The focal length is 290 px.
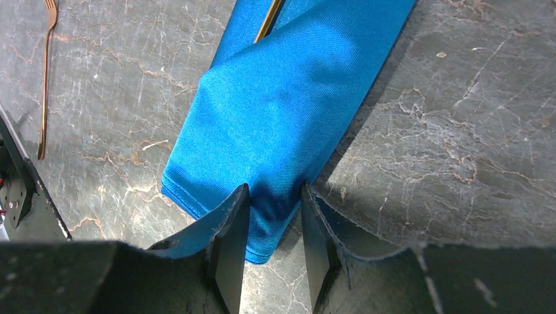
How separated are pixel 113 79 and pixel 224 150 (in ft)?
0.56

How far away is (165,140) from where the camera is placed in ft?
0.72

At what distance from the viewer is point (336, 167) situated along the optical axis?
0.14 meters

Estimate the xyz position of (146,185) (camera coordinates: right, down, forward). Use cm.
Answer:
(-10.7, 2.3, 23.2)

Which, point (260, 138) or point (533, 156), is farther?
point (260, 138)

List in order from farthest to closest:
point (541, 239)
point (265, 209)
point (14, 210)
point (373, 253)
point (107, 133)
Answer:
point (14, 210)
point (107, 133)
point (265, 209)
point (541, 239)
point (373, 253)

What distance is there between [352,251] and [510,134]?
0.286 feet

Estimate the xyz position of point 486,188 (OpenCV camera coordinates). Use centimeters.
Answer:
(8.2, 1.2, 11.2)

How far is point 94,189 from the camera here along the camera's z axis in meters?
0.28

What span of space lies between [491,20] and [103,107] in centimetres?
29.4

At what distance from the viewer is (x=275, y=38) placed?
0.441 feet

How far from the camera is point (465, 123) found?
0.381ft

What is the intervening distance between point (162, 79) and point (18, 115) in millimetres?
313

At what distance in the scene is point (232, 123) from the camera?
153mm

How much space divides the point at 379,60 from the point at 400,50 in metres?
0.01

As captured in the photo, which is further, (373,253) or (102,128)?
(102,128)

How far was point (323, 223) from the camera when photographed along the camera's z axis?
9.3cm

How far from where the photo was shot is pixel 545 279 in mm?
31

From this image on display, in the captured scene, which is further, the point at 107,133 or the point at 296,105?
the point at 107,133

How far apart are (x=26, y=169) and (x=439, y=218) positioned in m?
0.46

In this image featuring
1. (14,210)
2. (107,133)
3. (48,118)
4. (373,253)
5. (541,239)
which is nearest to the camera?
(373,253)

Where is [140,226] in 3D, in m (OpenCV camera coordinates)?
(-0.113, 0.057, 0.235)

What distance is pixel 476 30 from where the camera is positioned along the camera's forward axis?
0.376 ft
